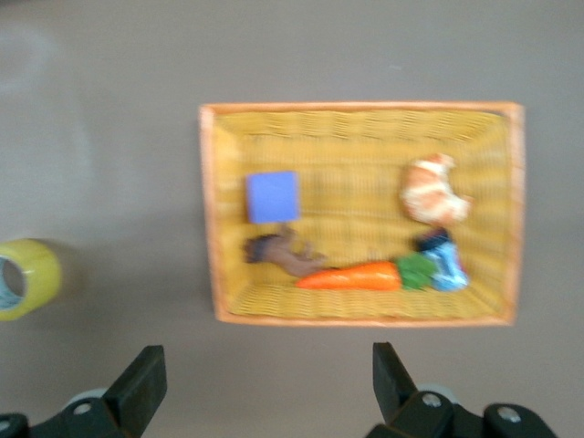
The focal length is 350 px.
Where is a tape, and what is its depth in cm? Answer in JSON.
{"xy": [33, 259], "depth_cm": 49.3}
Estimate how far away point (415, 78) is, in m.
0.49
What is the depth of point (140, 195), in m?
0.51
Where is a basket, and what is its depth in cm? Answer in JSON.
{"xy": [349, 151], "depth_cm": 49.7}
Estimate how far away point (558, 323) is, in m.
0.52
